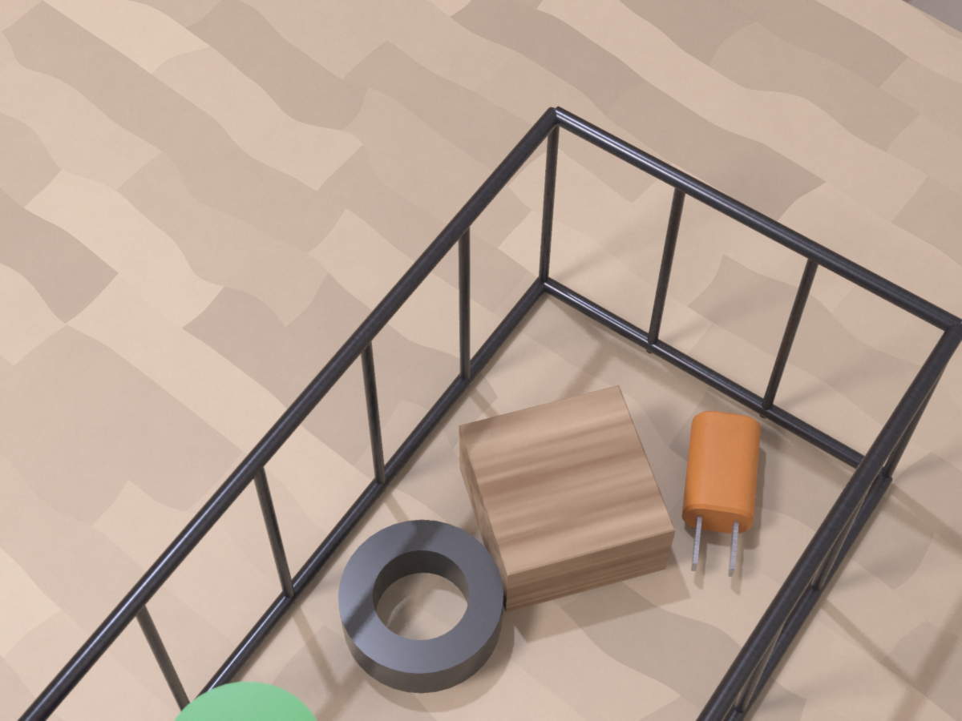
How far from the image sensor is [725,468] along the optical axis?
0.552m

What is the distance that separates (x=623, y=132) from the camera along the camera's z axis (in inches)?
25.71

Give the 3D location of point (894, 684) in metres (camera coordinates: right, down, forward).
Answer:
(0.138, 0.108, 0.532)

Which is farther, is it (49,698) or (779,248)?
(779,248)

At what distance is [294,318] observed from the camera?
60.6 cm

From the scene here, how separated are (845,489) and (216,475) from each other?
231 mm

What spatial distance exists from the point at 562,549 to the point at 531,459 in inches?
1.37

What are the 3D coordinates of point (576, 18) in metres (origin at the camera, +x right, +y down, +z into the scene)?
(0.041, -0.147, 0.685)

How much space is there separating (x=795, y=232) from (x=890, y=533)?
5.02 inches

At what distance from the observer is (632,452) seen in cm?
53.9

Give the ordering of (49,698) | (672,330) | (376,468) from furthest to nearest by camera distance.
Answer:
(672,330) > (376,468) > (49,698)

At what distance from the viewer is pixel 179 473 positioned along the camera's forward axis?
1.874ft

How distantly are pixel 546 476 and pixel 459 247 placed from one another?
8.4cm

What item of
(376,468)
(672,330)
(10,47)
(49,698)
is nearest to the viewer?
(49,698)

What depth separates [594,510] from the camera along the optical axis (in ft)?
1.732

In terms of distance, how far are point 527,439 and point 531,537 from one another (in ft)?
0.120

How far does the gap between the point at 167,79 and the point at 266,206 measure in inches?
3.16

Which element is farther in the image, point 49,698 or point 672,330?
point 672,330

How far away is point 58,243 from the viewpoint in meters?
0.623

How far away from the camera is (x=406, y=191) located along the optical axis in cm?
63.7

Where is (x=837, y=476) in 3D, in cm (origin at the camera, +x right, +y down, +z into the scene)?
(12.8, 4.2, 57.2)

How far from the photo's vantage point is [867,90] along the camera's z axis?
665mm
